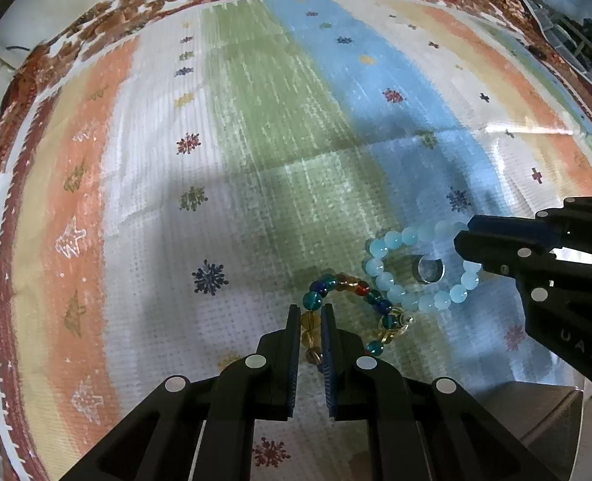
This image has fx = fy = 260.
quick q: the point at [256, 277] under 10 centimeters from the cam? Answer: No
what depth is the point at [167, 63] at
Tell me briefly. Answer: Around 24.1 centimeters.
Is the point at [459, 80] further away from the camera than the point at [434, 384]? Answer: Yes
